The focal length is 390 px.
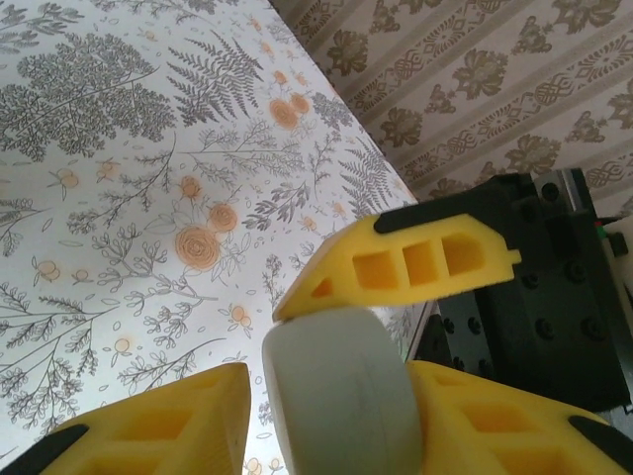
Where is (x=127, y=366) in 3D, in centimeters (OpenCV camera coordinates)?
(-13.0, 8.6, 25.7)

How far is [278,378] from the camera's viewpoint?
0.255ft

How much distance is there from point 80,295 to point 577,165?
60.7 centimetres

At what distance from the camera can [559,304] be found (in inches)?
4.40

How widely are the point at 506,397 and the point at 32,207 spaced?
11.62 inches

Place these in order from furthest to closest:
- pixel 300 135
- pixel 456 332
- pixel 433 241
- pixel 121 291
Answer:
pixel 300 135
pixel 121 291
pixel 456 332
pixel 433 241

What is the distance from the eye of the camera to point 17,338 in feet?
0.737

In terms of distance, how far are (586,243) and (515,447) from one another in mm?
75

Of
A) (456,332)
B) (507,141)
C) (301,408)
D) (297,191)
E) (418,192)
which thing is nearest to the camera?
(301,408)

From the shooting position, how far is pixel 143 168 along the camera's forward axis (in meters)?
0.317

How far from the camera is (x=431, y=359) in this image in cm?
45.6

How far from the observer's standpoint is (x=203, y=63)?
0.404 metres

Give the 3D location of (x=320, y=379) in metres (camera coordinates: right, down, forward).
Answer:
(0.000, 0.028, 0.076)

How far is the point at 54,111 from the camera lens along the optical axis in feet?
0.936

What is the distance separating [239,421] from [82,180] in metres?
0.262

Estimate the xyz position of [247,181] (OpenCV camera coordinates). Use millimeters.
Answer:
(-72, -57, 387)

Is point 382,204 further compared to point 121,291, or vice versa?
point 382,204

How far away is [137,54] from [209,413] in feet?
1.240

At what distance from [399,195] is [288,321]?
1.617 feet

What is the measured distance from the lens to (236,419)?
0.086 meters

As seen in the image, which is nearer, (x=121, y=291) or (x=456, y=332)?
(x=456, y=332)

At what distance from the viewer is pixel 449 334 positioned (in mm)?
160

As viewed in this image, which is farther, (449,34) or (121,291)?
(449,34)
